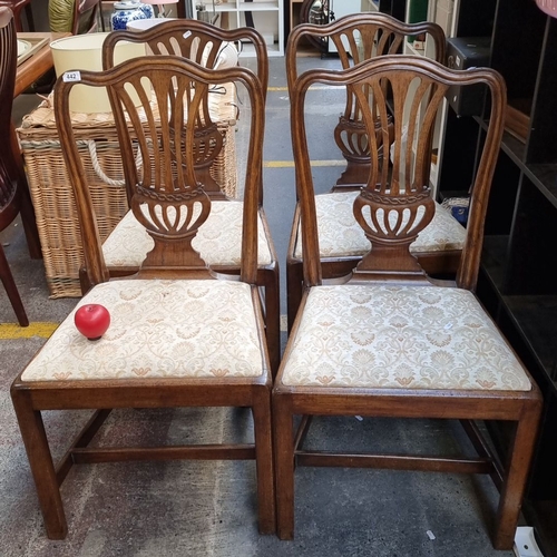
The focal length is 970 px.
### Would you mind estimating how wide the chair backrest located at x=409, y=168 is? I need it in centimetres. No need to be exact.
Around 50 centimetres across.

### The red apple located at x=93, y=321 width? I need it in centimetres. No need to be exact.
Approximately 8 centimetres.

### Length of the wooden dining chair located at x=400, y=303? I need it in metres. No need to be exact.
That's around 0.97 metres.

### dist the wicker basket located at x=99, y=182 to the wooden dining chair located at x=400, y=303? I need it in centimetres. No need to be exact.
I'd say 112 centimetres.

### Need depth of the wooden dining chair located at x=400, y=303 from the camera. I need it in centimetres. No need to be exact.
Its depth is about 215 centimetres.

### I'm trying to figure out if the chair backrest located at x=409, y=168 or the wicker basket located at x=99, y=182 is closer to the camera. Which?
The chair backrest is nearer.

